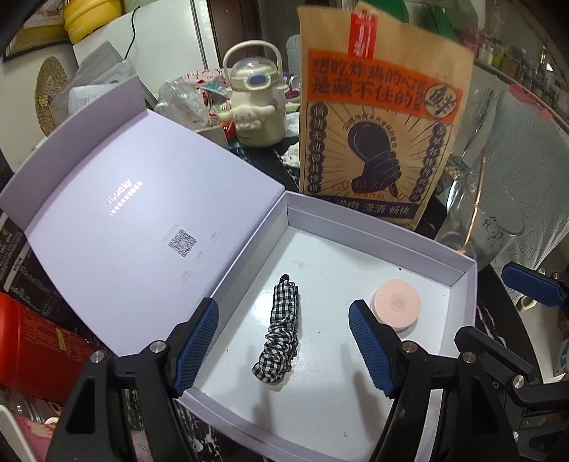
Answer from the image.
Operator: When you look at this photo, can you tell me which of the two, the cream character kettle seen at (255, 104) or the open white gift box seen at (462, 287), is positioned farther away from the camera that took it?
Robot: The cream character kettle.
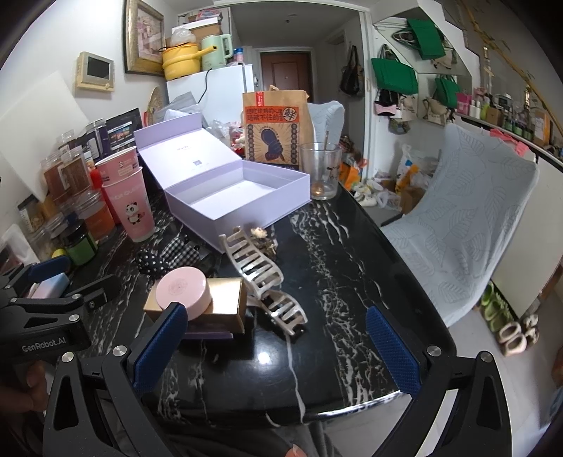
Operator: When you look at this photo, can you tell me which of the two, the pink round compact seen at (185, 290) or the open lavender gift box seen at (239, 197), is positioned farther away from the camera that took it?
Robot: The open lavender gift box.
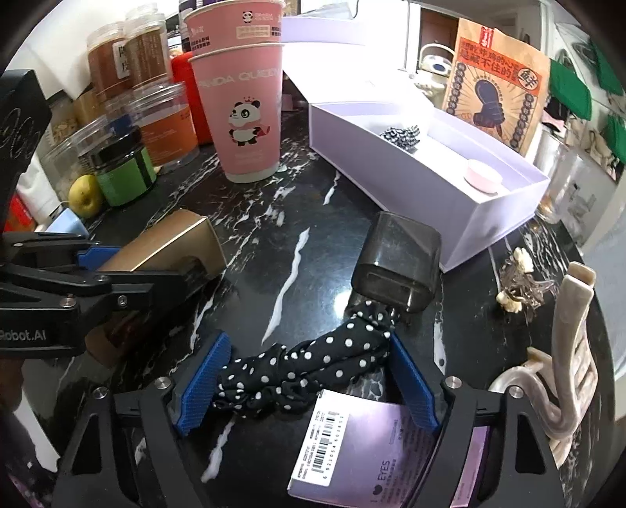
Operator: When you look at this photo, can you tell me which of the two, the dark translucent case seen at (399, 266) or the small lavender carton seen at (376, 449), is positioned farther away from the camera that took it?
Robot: The dark translucent case.
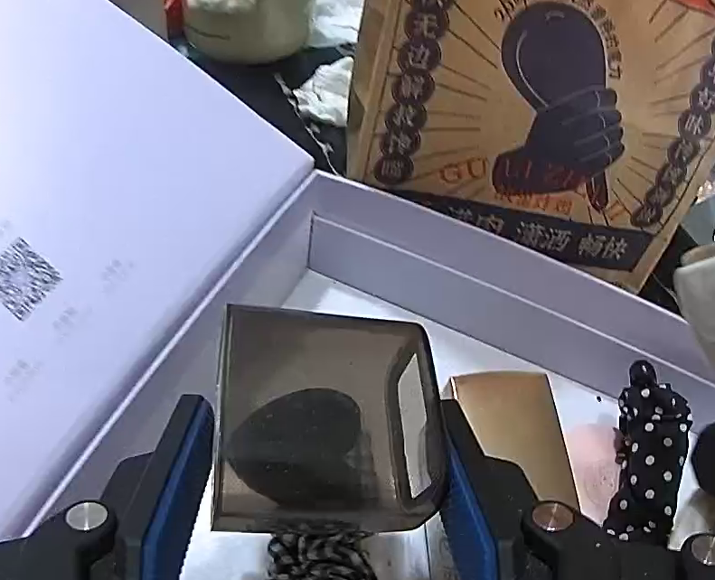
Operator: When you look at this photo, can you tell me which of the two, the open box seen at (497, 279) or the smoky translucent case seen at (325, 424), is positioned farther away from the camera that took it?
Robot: The open box.
